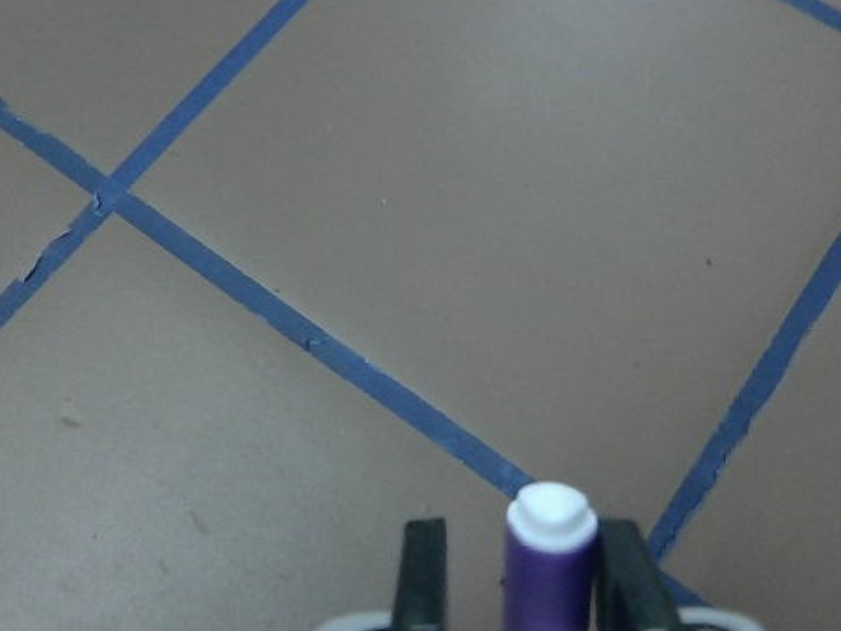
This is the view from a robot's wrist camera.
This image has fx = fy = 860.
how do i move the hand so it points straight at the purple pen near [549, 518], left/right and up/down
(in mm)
right by 4 mm, then up by 15 mm
